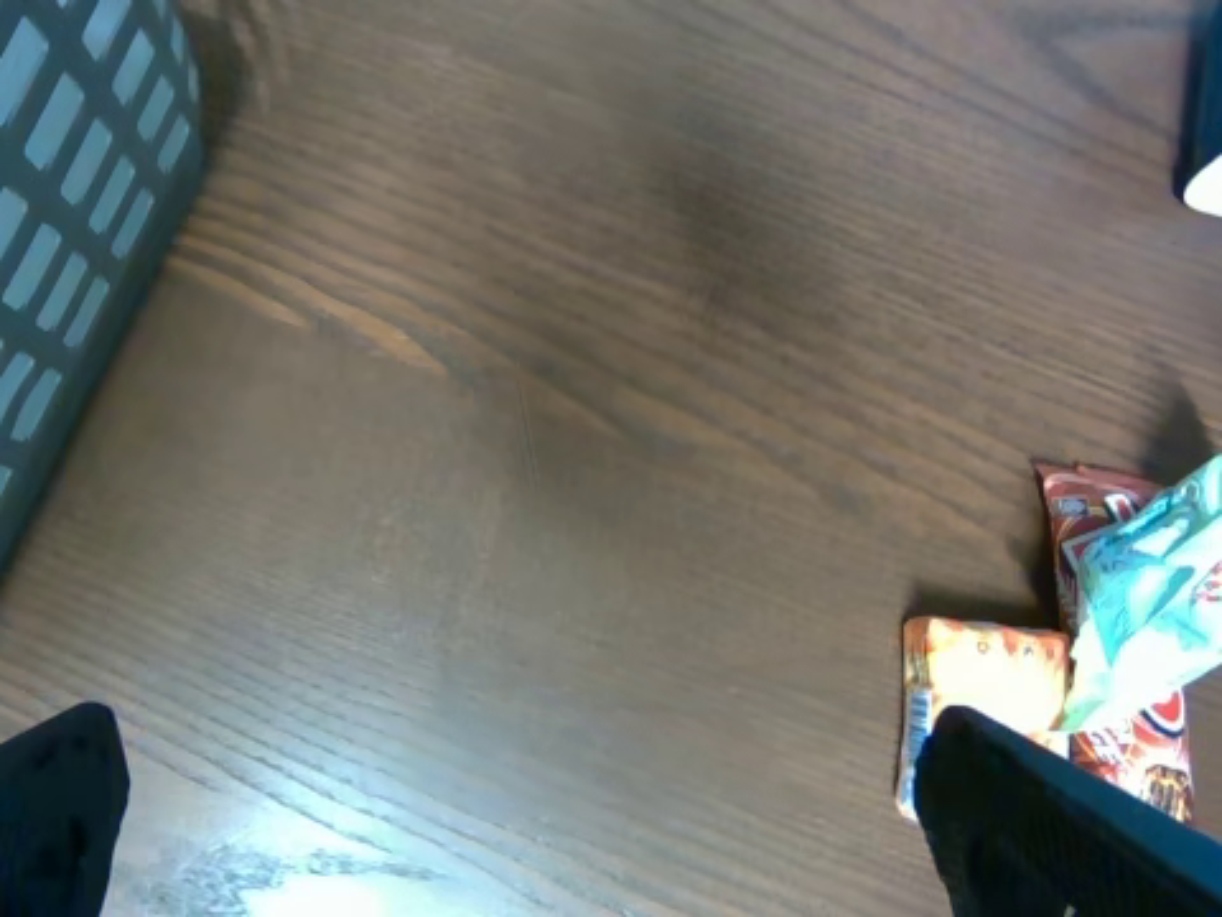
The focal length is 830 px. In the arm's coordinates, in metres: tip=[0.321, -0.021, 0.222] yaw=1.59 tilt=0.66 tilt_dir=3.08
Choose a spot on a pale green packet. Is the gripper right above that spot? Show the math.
Pale green packet: pixel (1179, 574)
Where the gripper would land: (478, 665)
Offset right in the picture: about 0.245 m
Offset up in the picture: about 0.034 m
Picture right, in the arm's axes = (cos(yaw), sin(yaw)) = (cos(1.59), sin(1.59)) = (-0.019, 1.000)
Picture up, in the arm's axes = (-sin(yaw), cos(yaw)) = (-1.000, -0.019)
Move = offset right * picture right + offset up * picture up = 0.245 * (-0.019, 1.000) + 0.034 * (-1.000, -0.019) = (-0.039, 0.244) m
New position = tip + move = (0.321, -0.021) + (-0.039, 0.244) = (0.282, 0.223) m
Distance to move = sqrt((-0.039)^2 + 0.244^2) = 0.247 m
Lined up (within 0.02 m)? 0.247 >= 0.02, so no
